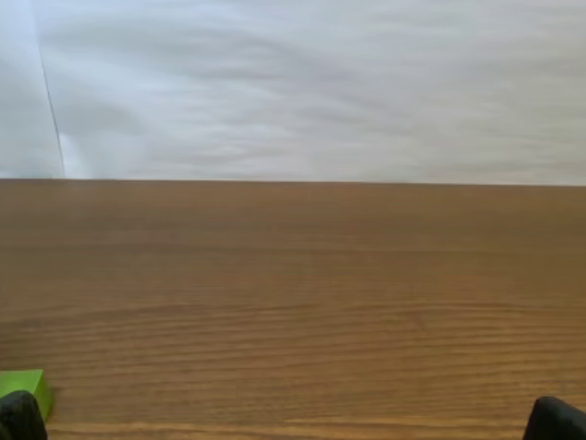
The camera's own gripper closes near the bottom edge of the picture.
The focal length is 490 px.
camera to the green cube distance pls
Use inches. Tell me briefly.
The camera is 12 inches from the green cube.
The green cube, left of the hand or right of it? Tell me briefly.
Confirmed: left.
